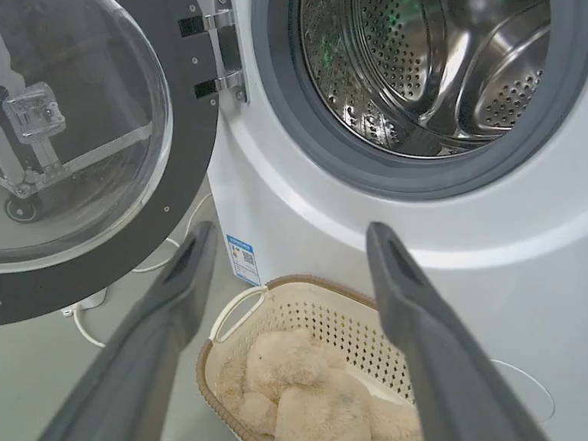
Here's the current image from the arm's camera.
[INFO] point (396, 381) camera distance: 0.545 metres
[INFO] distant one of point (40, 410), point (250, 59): point (40, 410)
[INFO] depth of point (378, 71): 0.722 metres
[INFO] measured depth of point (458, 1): 0.618 metres
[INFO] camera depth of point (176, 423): 0.568 metres
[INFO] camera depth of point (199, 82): 0.461 metres
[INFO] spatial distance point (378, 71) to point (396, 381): 0.547 metres
